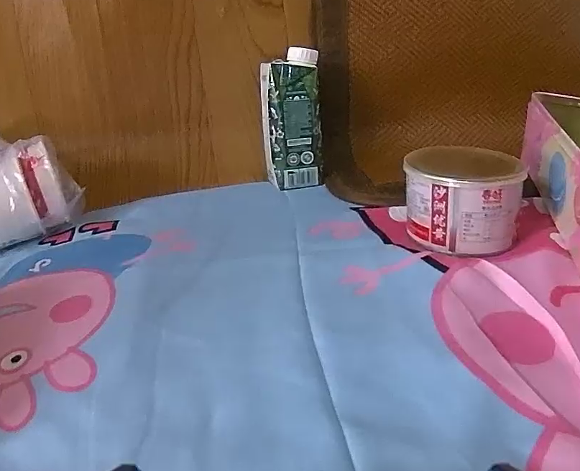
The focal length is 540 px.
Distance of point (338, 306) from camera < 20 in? Yes
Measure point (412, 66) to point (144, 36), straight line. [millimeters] 262 mm
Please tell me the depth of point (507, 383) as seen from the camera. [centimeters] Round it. 22 cm
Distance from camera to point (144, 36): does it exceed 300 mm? Yes
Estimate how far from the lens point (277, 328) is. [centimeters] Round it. 27 cm
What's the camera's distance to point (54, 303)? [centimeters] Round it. 32 cm
